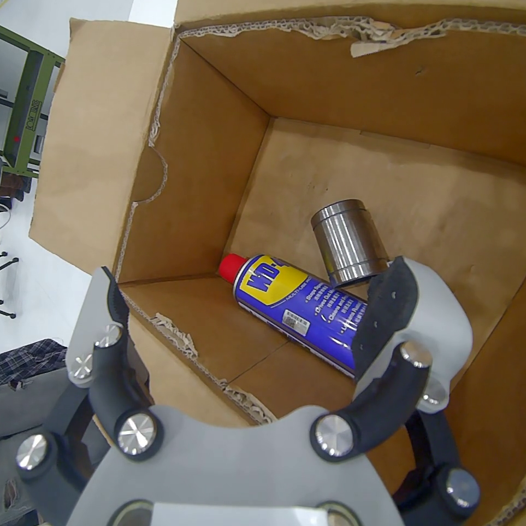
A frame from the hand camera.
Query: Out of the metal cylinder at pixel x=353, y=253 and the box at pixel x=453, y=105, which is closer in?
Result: The box.
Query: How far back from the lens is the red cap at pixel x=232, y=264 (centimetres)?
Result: Approximately 29.8 centimetres.
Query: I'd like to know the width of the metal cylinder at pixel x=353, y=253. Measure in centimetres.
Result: Approximately 5.1 centimetres.
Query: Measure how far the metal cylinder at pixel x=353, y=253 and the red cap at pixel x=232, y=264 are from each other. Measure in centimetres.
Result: Approximately 13.4 centimetres.
